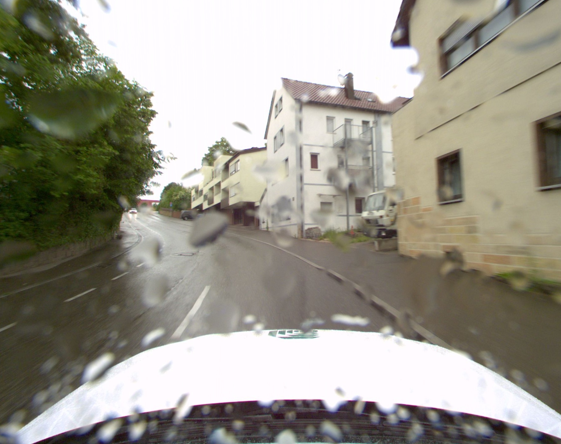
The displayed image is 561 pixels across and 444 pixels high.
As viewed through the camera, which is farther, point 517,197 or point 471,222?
point 471,222

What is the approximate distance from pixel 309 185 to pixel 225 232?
11.3 m

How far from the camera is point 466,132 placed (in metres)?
6.86

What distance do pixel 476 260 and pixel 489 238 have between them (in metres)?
0.60

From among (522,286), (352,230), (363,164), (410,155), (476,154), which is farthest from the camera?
(363,164)

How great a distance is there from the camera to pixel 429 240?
8269mm

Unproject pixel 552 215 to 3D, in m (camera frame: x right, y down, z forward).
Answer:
(4.65, -0.11, 5.07)

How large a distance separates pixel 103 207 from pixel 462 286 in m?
15.4

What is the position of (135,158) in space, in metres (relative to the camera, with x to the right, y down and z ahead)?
(-6.71, -2.92, 14.24)

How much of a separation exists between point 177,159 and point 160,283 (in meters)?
9.97

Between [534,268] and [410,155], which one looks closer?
[534,268]

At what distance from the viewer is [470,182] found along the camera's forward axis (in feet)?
22.4

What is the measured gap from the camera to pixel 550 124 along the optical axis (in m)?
5.09

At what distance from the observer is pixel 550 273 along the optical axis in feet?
16.8

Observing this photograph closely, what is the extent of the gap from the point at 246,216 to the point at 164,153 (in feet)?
77.1

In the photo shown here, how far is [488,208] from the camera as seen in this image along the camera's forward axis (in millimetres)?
6351

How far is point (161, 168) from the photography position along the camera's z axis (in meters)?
16.2

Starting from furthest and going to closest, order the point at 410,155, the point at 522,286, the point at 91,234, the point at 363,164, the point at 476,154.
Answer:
the point at 363,164 > the point at 91,234 > the point at 410,155 > the point at 476,154 > the point at 522,286

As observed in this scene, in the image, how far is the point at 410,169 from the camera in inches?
357

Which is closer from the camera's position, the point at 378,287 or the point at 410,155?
the point at 378,287

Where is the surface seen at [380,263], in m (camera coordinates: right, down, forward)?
(2.99, 1.20, 9.03)

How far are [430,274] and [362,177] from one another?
1175 centimetres

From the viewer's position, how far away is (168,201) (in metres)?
75.3
